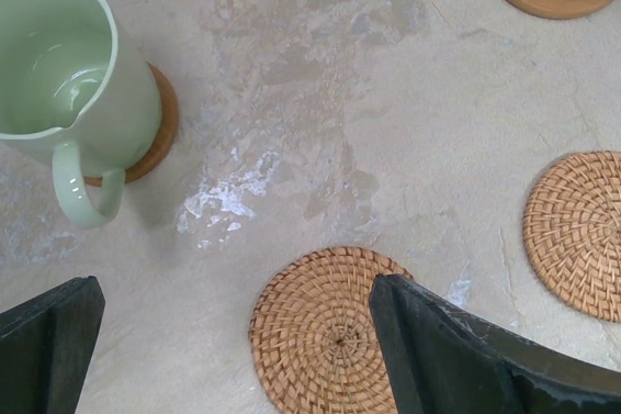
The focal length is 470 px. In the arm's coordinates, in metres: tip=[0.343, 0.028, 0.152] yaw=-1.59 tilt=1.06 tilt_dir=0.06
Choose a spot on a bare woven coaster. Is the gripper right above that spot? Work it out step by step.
Bare woven coaster: at (619, 227)
Spot straight below the gripper: (279, 301)
Error right in the picture ≈ 0.191 m
Error up in the picture ≈ 0.039 m
Picture right, in the arm's axes = (cos(yaw), sin(yaw)) = (cos(-1.59), sin(-1.59)) = (-0.019, -1.000)
Picture up, in the arm's axes = (-sin(yaw), cos(yaw)) = (1.000, -0.019)
Move = error right × picture right + error up × picture up = 0.191 × (-0.019, -1.000) + 0.039 × (1.000, -0.019) = (0.035, -0.192) m
Goal = tip + move = (0.343, 0.028) + (0.035, -0.192) = (0.378, -0.164) m
Length of the move = √(0.035² + (-0.192)²) = 0.195 m
Lined up (within 0.02 m)? 0.195 ≥ 0.02, so no
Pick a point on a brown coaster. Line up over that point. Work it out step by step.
Brown coaster: at (551, 0)
Spot straight below the gripper: (279, 301)
Error right in the picture ≈ 0.172 m
Error up in the picture ≈ 0.181 m
Picture right, in the arm's axes = (cos(yaw), sin(yaw)) = (cos(-1.59), sin(-1.59)) = (-0.019, -1.000)
Picture up, in the arm's axes = (-sin(yaw), cos(yaw)) = (1.000, -0.019)
Move = error right × picture right + error up × picture up = 0.172 × (-0.019, -1.000) + 0.181 × (1.000, -0.019) = (0.178, -0.175) m
Goal = tip + move = (0.343, 0.028) + (0.178, -0.175) = (0.521, -0.147) m
Length of the move = √(0.178² + (-0.175)²) = 0.250 m
Lined up already (within 0.02 m)? 0.250 ≥ 0.02, so no
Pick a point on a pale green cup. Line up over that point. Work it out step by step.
Pale green cup: at (47, 76)
Spot straight below the gripper: (279, 301)
Error right in the picture ≈ -0.135 m
Error up in the picture ≈ 0.131 m
Picture right, in the arm's axes = (cos(yaw), sin(yaw)) = (cos(-1.59), sin(-1.59)) = (-0.019, -1.000)
Picture up, in the arm's axes = (-sin(yaw), cos(yaw)) = (1.000, -0.019)
Move = error right × picture right + error up × picture up = -0.135 × (-0.019, -1.000) + 0.131 × (1.000, -0.019) = (0.134, 0.133) m
Goal = tip + move = (0.343, 0.028) + (0.134, 0.133) = (0.477, 0.161) m
Length of the move = √(0.134² + 0.133²) = 0.189 m
Lined up already (within 0.02 m)? 0.189 ≥ 0.02, so no
